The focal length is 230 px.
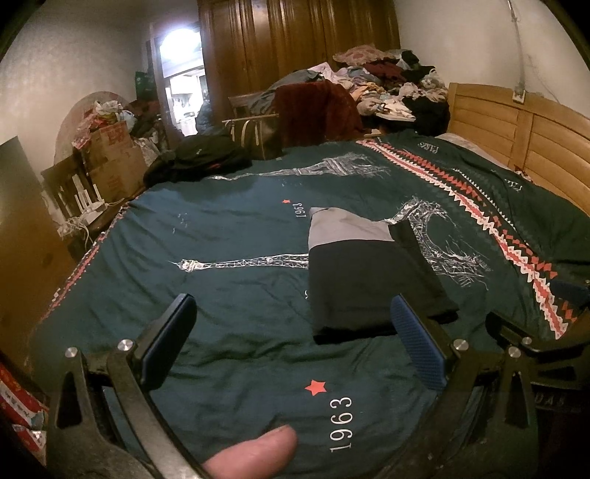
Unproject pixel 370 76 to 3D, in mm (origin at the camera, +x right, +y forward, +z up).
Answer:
(585, 1316, 1180)

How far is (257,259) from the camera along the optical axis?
1.631 ft

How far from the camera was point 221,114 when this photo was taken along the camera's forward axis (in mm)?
1778

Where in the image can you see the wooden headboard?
(535,139)

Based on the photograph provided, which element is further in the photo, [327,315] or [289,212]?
[289,212]

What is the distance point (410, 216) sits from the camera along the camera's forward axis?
55.7 cm

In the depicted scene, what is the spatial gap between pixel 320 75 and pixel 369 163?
0.969 metres

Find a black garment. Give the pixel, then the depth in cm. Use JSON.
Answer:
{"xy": [199, 158], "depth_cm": 94.1}

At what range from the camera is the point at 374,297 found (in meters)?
0.351

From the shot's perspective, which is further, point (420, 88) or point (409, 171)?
point (420, 88)

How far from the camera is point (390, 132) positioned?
1331 mm

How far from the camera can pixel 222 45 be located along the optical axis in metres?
1.442

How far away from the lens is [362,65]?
132.2 centimetres

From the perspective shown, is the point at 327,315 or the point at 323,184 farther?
the point at 323,184

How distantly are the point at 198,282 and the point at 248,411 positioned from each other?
290 mm

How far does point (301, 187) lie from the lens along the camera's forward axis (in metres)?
0.784

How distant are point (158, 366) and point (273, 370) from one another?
0.877 ft

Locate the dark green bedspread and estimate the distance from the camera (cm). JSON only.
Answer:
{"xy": [229, 228], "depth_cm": 60.5}

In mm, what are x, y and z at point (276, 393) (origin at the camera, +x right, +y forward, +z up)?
(-21, 256, -218)

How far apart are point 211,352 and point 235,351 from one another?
0.128 ft
